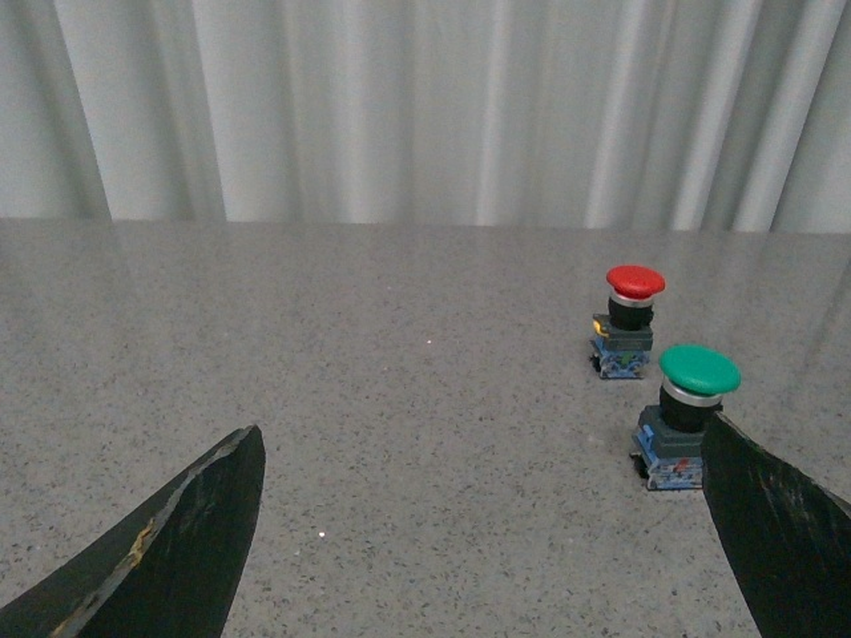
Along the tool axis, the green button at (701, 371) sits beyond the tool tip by 14.2 centimeters.
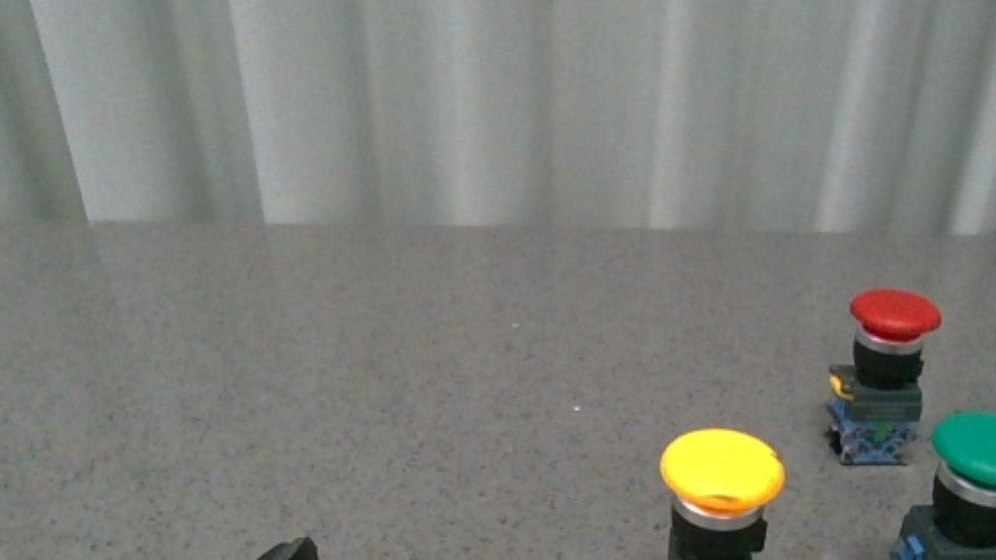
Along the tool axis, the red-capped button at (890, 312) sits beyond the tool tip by 24.7 centimeters.
